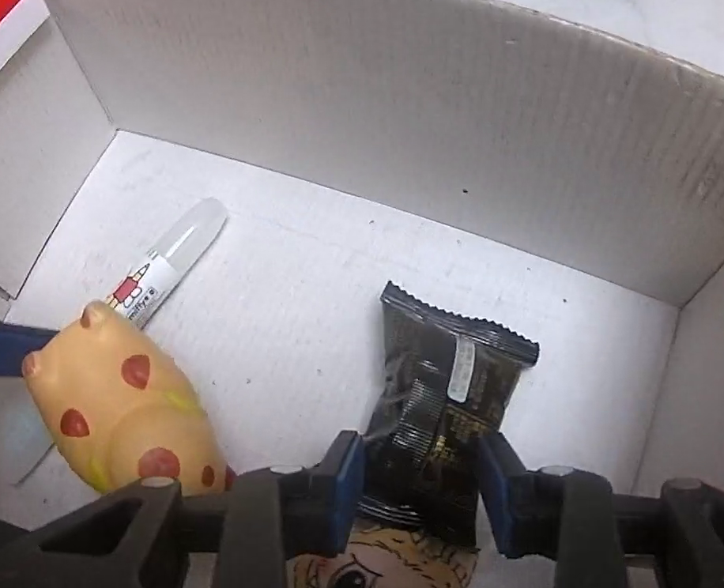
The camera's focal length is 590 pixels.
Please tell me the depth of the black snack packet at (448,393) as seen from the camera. 17.9 centimeters.
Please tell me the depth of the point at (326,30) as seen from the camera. 17.0 centimeters.
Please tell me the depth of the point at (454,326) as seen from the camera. 19.4 centimeters.
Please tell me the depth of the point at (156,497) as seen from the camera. 8.6 centimeters.
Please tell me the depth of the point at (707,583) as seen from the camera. 5.5 centimeters.
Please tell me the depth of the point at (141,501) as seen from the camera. 8.6 centimeters.
